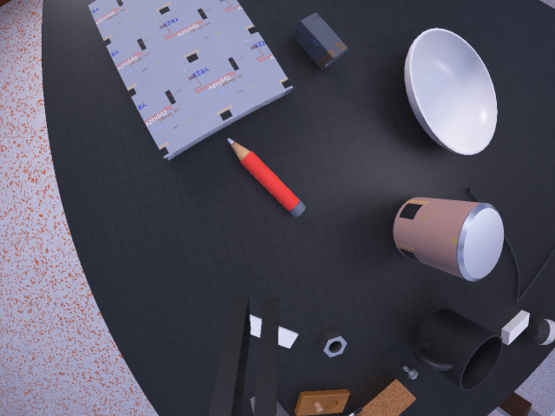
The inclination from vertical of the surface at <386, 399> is 0 degrees.
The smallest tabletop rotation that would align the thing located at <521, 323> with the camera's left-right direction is 17 degrees.
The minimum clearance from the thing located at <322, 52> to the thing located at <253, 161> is 11.8 centimeters.
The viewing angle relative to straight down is 13 degrees.
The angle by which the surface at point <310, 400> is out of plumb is 88 degrees.
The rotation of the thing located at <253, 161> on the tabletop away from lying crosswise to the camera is 45 degrees.
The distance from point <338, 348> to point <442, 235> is 17.5 centimeters.
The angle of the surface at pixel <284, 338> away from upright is 90 degrees.
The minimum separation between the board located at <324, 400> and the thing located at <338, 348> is 6.3 centimeters.
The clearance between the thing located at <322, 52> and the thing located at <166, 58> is 3.9 centimeters.
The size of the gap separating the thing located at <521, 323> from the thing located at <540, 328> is 1.2 centimeters.
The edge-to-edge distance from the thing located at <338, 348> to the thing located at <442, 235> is 11.9 centimeters.
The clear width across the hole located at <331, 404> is 1.8 centimeters.
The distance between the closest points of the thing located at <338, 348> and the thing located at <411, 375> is 12.0 centimeters.
